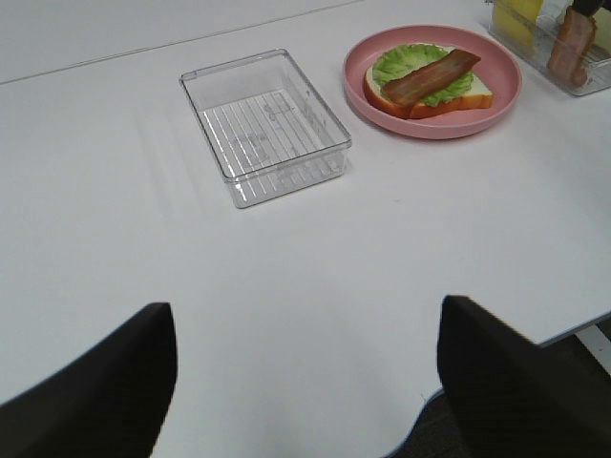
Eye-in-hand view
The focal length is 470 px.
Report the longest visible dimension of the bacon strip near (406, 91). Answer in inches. 4.8 in
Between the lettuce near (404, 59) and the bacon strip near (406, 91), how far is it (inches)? 2.8 in
